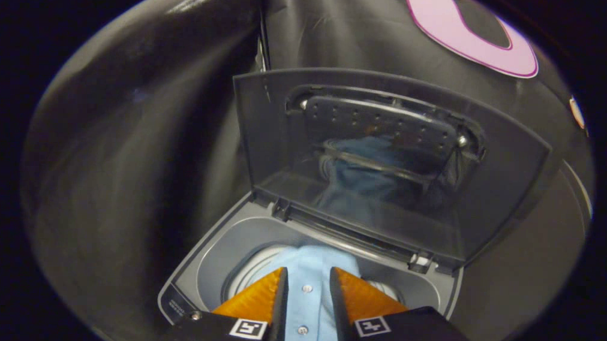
Q: washing machine lid visible?
A: Yes
Q: How far is point (320, 172) from where the picture was taken?
A: 22.9 cm
Q: Between the white inner drum at pixel (251, 266) and point (296, 229), what's the distance? Not visible? Then just say "skip".
A: 12.1 cm
Q: I'd like the distance from the camera to the small label panel at pixel (179, 310). Not visible? Then just say "skip".
A: 15.0 cm
Q: Point to the top-loading washing machine, then give the depth in centimeters. Not visible? Then just say "skip".
A: (206, 266), 21.9 cm
